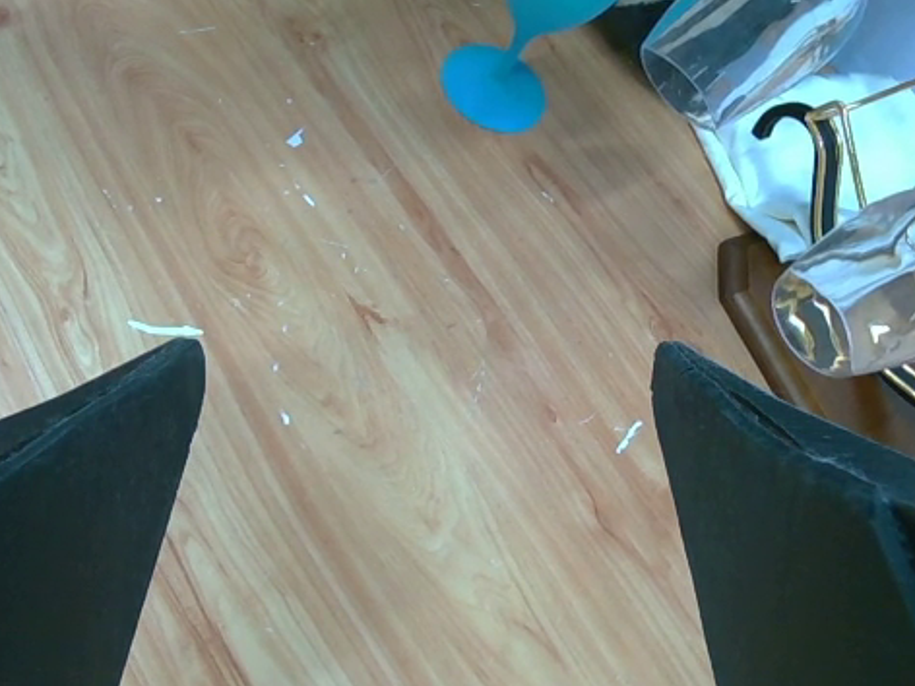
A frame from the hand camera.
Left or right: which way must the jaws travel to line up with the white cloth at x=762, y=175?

right

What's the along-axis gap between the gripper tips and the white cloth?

30.8 centimetres

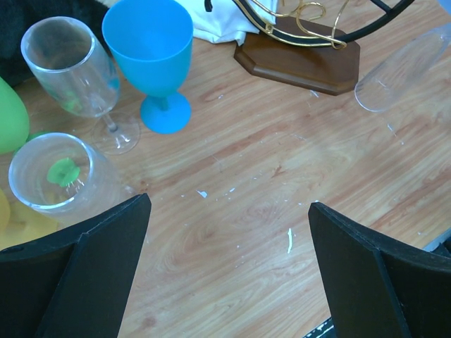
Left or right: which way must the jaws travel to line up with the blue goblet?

left

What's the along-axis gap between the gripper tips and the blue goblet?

23.2 centimetres

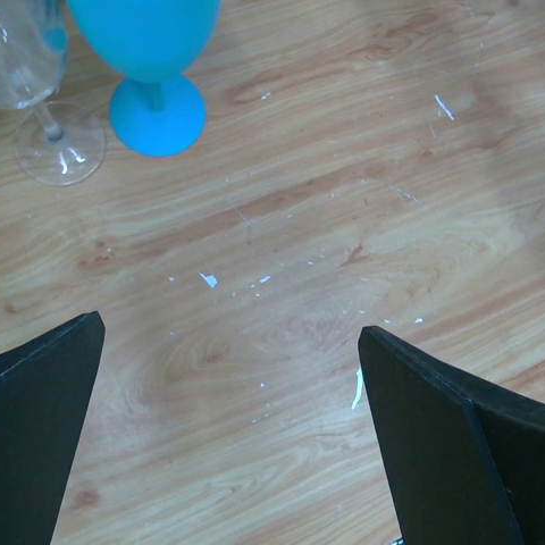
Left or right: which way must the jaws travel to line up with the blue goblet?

left

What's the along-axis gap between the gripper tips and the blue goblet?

13.9 centimetres

